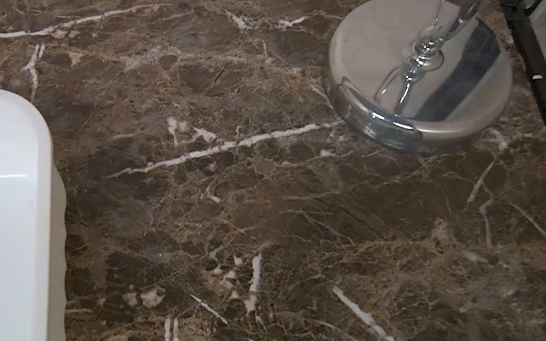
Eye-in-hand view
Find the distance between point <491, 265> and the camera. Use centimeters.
approximately 28.6 cm
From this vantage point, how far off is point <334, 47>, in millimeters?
approximately 347 mm
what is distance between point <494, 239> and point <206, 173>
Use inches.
approximately 8.3 in
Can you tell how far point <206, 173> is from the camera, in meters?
approximately 0.293 m
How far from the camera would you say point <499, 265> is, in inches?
approximately 11.3 in
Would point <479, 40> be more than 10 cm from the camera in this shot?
yes
